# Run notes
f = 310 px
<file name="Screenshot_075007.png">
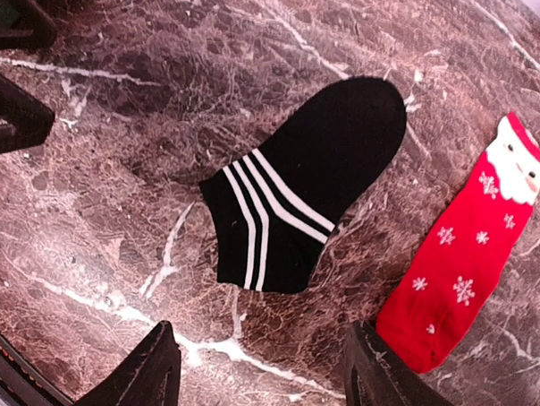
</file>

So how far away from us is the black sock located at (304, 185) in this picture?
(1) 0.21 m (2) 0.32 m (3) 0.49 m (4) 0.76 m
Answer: 1
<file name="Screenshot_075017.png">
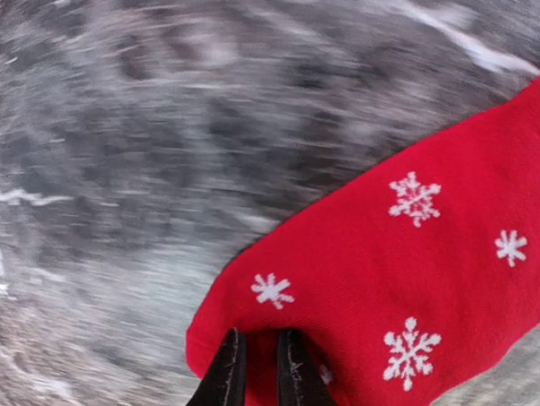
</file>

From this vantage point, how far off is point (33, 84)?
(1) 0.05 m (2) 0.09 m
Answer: 2
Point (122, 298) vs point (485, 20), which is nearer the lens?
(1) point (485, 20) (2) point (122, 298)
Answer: 1
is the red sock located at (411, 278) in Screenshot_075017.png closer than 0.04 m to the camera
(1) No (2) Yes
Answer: 1
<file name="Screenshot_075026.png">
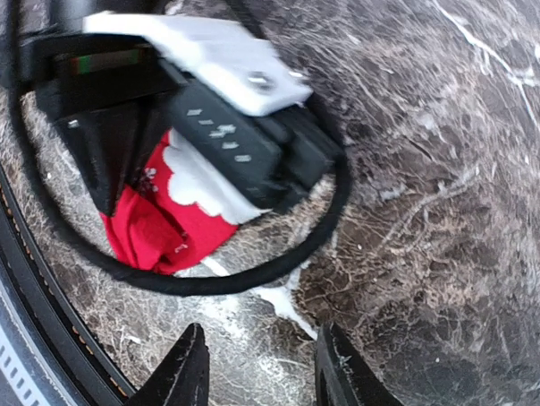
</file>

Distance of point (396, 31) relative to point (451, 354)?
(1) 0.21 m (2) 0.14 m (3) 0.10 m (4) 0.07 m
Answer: 1
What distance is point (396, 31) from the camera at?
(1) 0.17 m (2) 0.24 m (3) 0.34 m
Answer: 1
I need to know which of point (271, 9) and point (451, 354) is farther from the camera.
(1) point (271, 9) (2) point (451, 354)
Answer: 1
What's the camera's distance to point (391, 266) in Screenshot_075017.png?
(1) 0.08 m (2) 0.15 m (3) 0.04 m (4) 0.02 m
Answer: 1
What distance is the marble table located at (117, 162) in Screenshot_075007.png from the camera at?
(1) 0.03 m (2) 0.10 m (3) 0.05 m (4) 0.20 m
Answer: 4
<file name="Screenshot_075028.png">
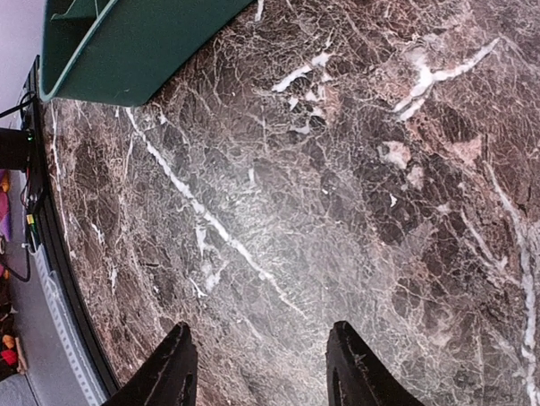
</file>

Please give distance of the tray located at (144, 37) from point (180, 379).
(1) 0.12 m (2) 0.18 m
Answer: 2
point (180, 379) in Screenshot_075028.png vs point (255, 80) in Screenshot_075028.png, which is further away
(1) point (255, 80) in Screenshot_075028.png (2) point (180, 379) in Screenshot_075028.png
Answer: 1
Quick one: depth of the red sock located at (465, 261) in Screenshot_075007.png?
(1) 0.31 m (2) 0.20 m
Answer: 2
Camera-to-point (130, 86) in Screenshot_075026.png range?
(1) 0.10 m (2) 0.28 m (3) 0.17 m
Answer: 1
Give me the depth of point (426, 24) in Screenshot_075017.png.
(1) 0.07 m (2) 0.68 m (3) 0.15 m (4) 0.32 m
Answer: 1
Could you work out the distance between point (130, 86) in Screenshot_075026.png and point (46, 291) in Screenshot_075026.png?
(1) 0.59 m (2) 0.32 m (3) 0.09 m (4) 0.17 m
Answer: 4
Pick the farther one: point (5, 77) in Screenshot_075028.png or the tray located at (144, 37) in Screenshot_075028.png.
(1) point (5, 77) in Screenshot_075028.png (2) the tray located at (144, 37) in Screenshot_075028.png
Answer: 1
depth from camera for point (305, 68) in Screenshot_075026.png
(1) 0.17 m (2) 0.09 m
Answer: 1
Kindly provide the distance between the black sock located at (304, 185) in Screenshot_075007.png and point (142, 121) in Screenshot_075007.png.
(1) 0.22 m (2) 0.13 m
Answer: 2
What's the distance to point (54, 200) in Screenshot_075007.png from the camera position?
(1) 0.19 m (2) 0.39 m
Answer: 1
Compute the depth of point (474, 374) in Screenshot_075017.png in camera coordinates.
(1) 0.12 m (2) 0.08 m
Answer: 2
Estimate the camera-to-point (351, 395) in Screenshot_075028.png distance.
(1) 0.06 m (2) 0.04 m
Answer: 1
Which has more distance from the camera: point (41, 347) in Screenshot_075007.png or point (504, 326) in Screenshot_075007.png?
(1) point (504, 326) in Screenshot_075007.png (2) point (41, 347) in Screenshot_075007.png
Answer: 1
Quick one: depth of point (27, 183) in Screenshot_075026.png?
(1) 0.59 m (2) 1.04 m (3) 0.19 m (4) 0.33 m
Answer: 3
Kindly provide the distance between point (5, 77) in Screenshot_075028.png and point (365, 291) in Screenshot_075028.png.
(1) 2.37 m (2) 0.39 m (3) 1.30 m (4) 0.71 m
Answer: 4
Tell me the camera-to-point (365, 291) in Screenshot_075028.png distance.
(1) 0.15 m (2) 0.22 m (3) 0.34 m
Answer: 1
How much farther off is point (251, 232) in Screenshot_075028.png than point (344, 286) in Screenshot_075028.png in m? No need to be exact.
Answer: 0.03 m.
